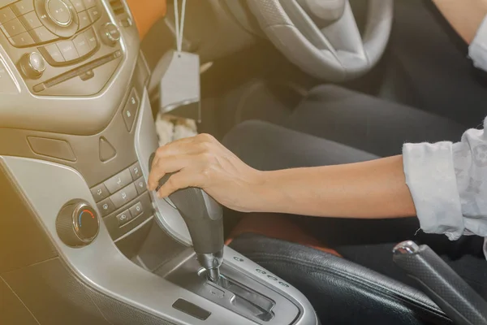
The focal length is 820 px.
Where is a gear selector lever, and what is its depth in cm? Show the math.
Position in the image: (200, 224)
Endpoints: (153, 154), (218, 281)
Apparent span = √((218 − 153)² + (281 − 154)²) = 143 px
Actual span ≈ 19.5 cm
Distance from the camera = focal length × actual span / apparent span = 820 × 19.5 / 143 = 111.8 cm
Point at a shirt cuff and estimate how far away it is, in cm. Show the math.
Position in the image: (434, 188)
Endpoints: (421, 143), (450, 240)
Apparent span = √((450 − 421)² + (240 − 143)²) = 101 px
Actual span ≈ 12.5 cm
Distance from the camera = focal length × actual span / apparent span = 820 × 12.5 / 101 = 101.5 cm
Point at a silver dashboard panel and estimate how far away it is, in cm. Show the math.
Position in the image: (143, 155)
Endpoints: (144, 90), (177, 240)
Apparent span = √((177 − 144)² + (240 − 90)²) = 154 px
Actual span ≈ 22.7 cm
Distance from the camera = focal length × actual span / apparent span = 820 × 22.7 / 154 = 120.9 cm
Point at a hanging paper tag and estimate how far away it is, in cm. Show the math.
Position in the image: (180, 82)
Endpoints: (178, 110), (181, 52)
Apparent span = √((181 − 178)² + (110 − 52)²) = 58 px
Actual span ≈ 9.4 cm
Distance from the camera = focal length × actual span / apparent span = 820 × 9.4 / 58 = 132.9 cm
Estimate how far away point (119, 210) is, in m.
1.16
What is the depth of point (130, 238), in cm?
119.0
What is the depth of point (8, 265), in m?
1.10
